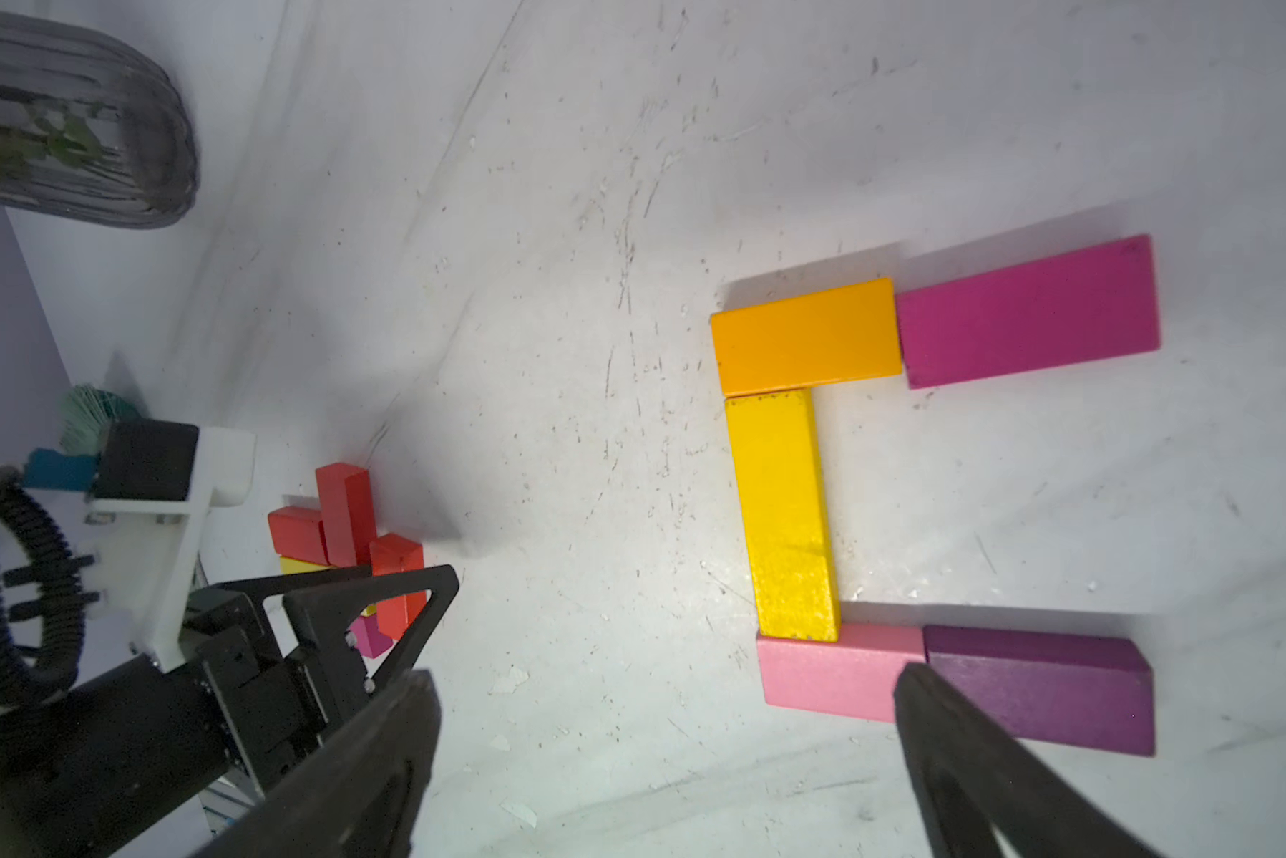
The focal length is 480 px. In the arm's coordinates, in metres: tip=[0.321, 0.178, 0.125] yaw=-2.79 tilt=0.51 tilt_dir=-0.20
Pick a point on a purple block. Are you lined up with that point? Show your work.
Purple block: at (1064, 689)
Where the gripper would land: (776, 516)
Gap right in the image ≈ 0.092 m
Gap up in the image ≈ -0.039 m
Image right, in the arm's axes = (cos(yaw), sin(yaw)) = (cos(-2.79), sin(-2.79)) = (-0.939, -0.344)
Image up, in the arm's axes = (-sin(yaw), cos(yaw)) = (0.344, -0.939)
Move = gap right * image right + gap up * image up = 0.092 * (-0.939, -0.344) + (-0.039) * (0.344, -0.939) = (-0.100, 0.005) m
New position = tip + move = (0.321, 0.178) + (-0.100, 0.005) = (0.221, 0.183) m
Distance to move = sqrt((-0.100)^2 + 0.005^2) = 0.100 m
Lined up (within 0.02 m)? 0.100 >= 0.02, so no
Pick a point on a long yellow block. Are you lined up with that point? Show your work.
Long yellow block: at (773, 438)
Where the gripper would land: (776, 516)
Gap right in the image ≈ -0.003 m
Gap up in the image ≈ 0.028 m
Image right, in the arm's axes = (cos(yaw), sin(yaw)) = (cos(-2.79), sin(-2.79)) = (-0.939, -0.344)
Image up, in the arm's axes = (-sin(yaw), cos(yaw)) = (0.344, -0.939)
Move = gap right * image right + gap up * image up = -0.003 * (-0.939, -0.344) + 0.028 * (0.344, -0.939) = (0.012, -0.025) m
New position = tip + move = (0.321, 0.178) + (0.012, -0.025) = (0.333, 0.153) m
Distance to move = sqrt(0.012^2 + (-0.025)^2) = 0.028 m
Lined up (within 0.02 m)? 0.028 >= 0.02, so no
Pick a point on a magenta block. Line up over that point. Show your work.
Magenta block: at (1064, 310)
Where the gripper would land: (776, 516)
Gap right in the image ≈ 0.076 m
Gap up in the image ≈ 0.070 m
Image right, in the arm's axes = (cos(yaw), sin(yaw)) = (cos(-2.79), sin(-2.79)) = (-0.939, -0.344)
Image up, in the arm's axes = (-sin(yaw), cos(yaw)) = (0.344, -0.939)
Move = gap right * image right + gap up * image up = 0.076 * (-0.939, -0.344) + 0.070 * (0.344, -0.939) = (-0.047, -0.092) m
New position = tip + move = (0.321, 0.178) + (-0.047, -0.092) = (0.274, 0.086) m
Distance to move = sqrt((-0.047)^2 + (-0.092)^2) = 0.103 m
Lined up before moving (within 0.02 m)? 0.103 >= 0.02, so no
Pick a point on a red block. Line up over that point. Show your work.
Red block: at (343, 483)
Where the gripper would land: (776, 516)
Gap right in the image ≈ -0.258 m
Gap up in the image ≈ -0.027 m, ignoring height (the point only appears above the landing spot because of the viewpoint)
Image right, in the arm's axes = (cos(yaw), sin(yaw)) = (cos(-2.79), sin(-2.79)) = (-0.939, -0.344)
Image up, in the arm's axes = (-sin(yaw), cos(yaw)) = (0.344, -0.939)
Move = gap right * image right + gap up * image up = -0.258 * (-0.939, -0.344) + (-0.027) * (0.344, -0.939) = (0.233, 0.114) m
New position = tip + move = (0.321, 0.178) + (0.233, 0.114) = (0.554, 0.292) m
Distance to move = sqrt(0.233^2 + 0.114^2) = 0.259 m
Lined up before moving (within 0.02 m)? 0.259 >= 0.02, so no
